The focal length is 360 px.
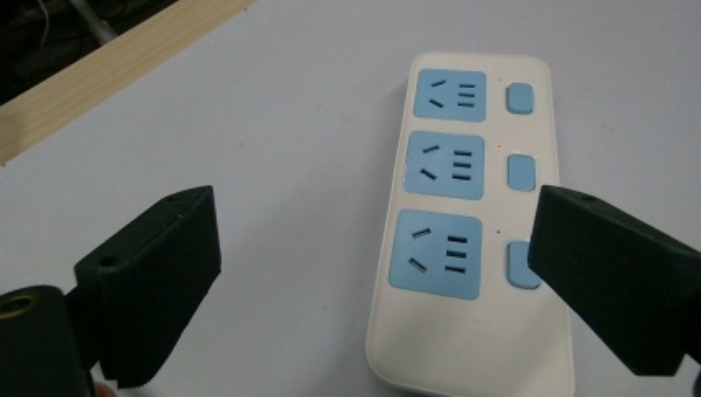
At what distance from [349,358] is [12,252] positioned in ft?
0.64

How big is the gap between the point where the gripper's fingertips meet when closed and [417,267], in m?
0.04

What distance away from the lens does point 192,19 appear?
316mm

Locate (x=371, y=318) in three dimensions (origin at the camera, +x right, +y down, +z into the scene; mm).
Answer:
(8, 45, 135)

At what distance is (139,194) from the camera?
0.682 ft

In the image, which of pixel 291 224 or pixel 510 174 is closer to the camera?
pixel 510 174

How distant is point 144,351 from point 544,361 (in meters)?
0.12

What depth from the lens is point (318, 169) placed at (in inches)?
8.03

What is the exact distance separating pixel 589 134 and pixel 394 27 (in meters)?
0.14

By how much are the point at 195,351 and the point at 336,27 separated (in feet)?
0.73

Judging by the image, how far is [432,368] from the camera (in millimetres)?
125

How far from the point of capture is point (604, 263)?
0.249 feet

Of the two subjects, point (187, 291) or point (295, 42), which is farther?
point (295, 42)

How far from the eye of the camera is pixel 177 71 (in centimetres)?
25.5

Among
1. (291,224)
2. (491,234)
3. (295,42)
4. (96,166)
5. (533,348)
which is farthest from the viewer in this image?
(295,42)

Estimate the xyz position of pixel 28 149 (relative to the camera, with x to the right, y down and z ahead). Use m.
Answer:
(-0.211, -0.032, 0.233)

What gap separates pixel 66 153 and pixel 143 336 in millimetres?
225

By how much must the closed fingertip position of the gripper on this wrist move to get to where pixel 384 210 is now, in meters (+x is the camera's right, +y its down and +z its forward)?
(0.008, 0.004, 0.076)

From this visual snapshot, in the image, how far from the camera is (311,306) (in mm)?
168

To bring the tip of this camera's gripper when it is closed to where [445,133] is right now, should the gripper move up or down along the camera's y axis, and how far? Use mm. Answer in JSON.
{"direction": "up", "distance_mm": 33}

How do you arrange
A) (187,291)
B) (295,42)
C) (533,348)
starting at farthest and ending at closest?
(295,42), (533,348), (187,291)

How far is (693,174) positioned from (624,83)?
0.206 ft

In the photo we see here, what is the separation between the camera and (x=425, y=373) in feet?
0.41

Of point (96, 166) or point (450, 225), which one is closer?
point (450, 225)

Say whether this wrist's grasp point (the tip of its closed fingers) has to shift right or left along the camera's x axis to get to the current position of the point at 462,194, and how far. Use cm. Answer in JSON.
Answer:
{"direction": "right", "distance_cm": 3.8}

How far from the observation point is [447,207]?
0.15m

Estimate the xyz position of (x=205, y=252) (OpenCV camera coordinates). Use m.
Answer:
(-0.035, 0.013, 0.087)
